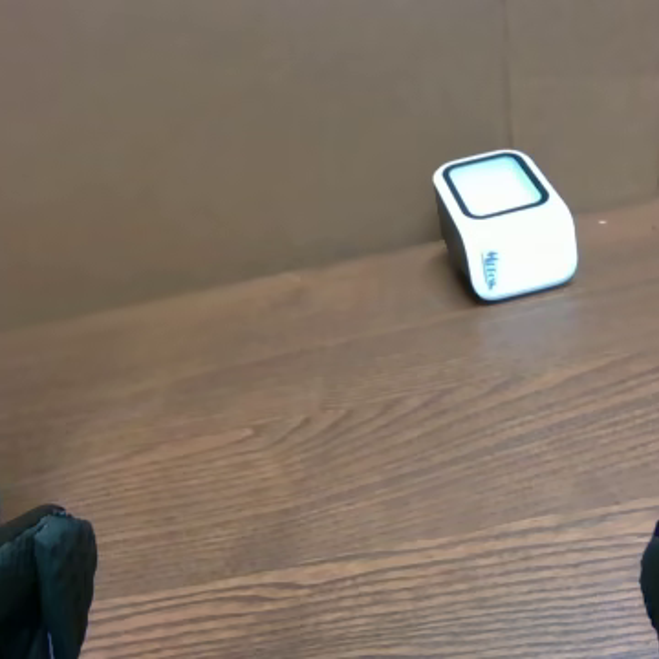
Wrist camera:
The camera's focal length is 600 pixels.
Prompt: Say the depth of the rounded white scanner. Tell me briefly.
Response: Around 47.0 centimeters.

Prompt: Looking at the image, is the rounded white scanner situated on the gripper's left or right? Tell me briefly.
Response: Right, no doubt.

